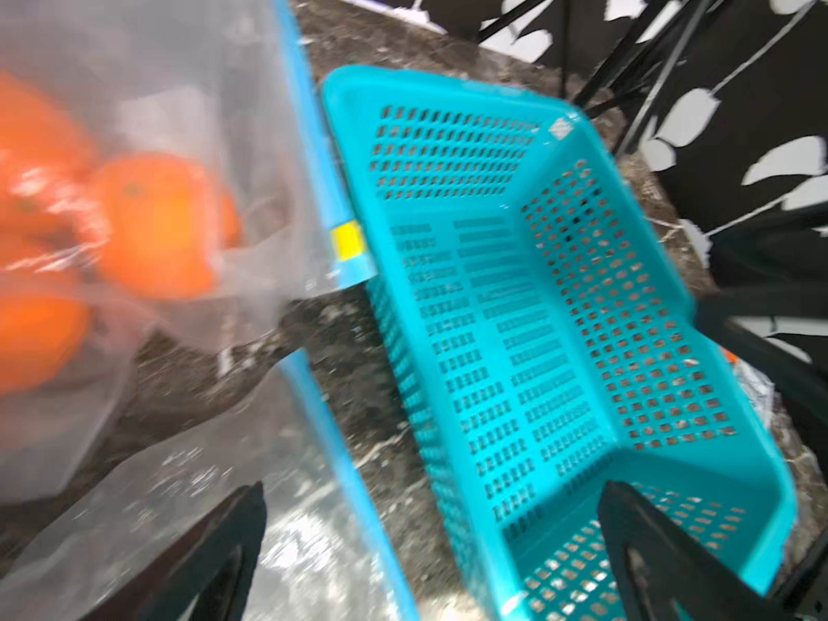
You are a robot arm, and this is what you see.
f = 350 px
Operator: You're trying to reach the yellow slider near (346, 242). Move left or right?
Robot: The answer is left.
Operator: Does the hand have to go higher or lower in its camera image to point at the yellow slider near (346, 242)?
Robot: The gripper should go up.
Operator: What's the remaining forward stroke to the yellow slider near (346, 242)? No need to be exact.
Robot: About 78 mm.
